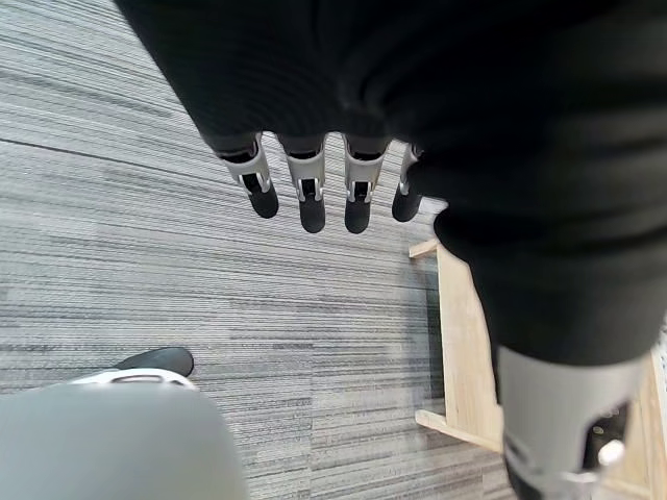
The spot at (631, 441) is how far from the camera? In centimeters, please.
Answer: 39.0 cm
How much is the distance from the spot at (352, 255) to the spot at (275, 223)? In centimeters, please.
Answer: 17.0 cm
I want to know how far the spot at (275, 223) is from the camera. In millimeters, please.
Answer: 600 mm
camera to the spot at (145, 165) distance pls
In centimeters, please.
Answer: 52.7 cm
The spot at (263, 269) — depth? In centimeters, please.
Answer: 57.8 cm
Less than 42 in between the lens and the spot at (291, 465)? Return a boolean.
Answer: True
